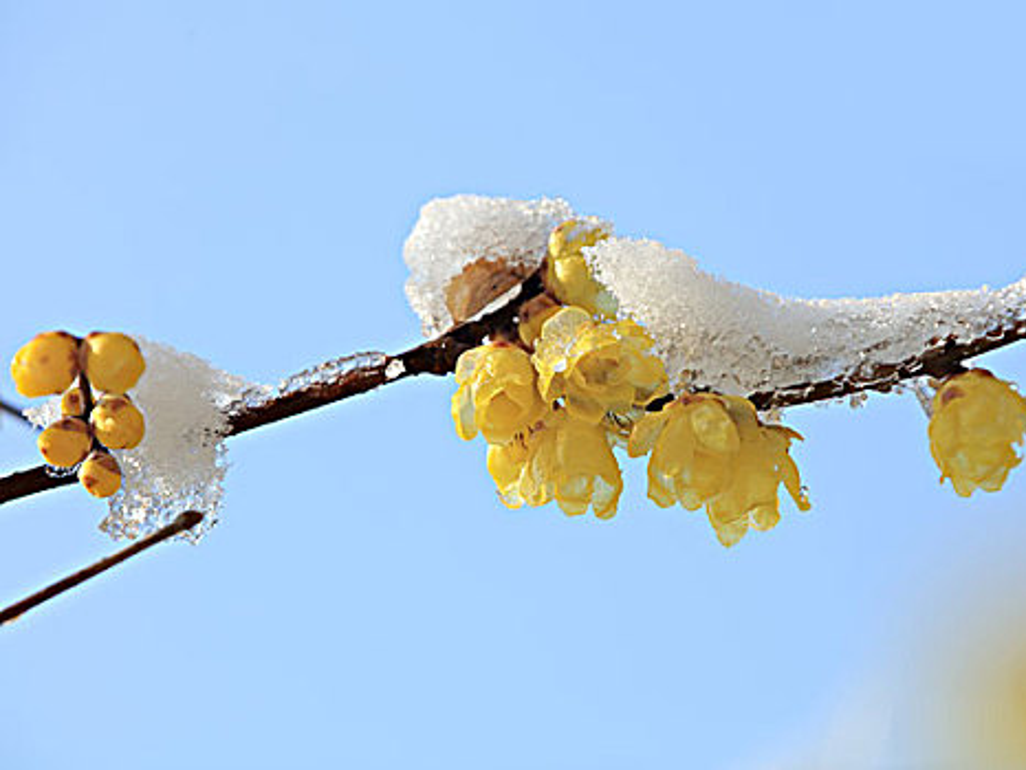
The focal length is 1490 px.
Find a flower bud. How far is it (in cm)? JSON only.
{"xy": [980, 430], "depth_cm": 22.1}
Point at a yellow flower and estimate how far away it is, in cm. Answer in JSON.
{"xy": [756, 476], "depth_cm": 23.2}
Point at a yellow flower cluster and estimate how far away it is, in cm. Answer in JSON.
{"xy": [606, 410], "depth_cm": 22.9}
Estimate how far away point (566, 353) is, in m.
0.223
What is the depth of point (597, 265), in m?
0.238
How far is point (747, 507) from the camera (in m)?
0.233
